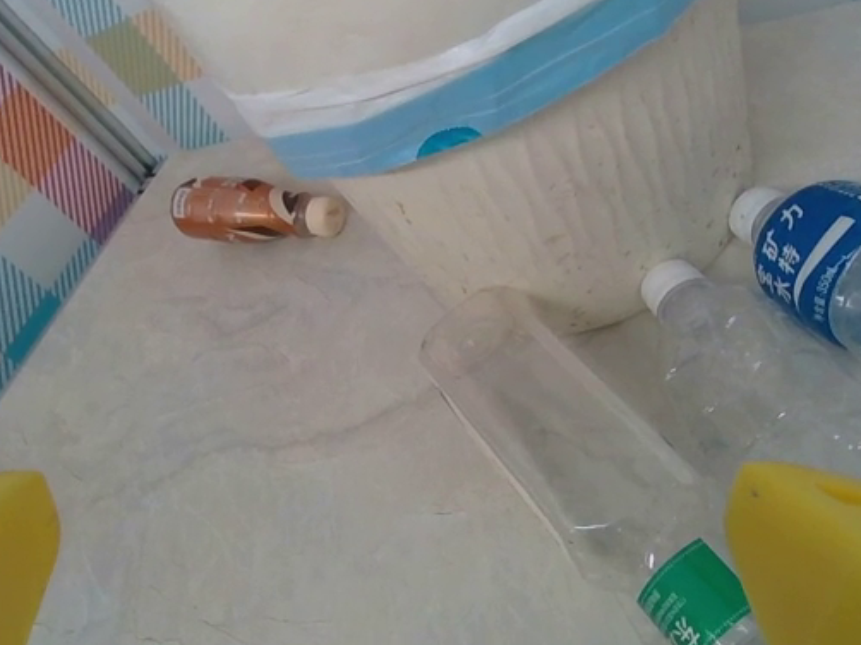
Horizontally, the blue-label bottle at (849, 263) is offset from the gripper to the right.
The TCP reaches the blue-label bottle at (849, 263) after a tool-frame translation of 0.190 m right, 0.053 m down and 0.174 m forward.
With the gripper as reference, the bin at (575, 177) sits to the right.
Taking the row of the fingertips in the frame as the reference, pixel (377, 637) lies below it.
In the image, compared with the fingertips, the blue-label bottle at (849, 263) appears higher.
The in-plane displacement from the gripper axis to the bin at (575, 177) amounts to 0.083 m right and 0.029 m down.
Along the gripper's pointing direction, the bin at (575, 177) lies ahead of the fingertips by 0.207 m.
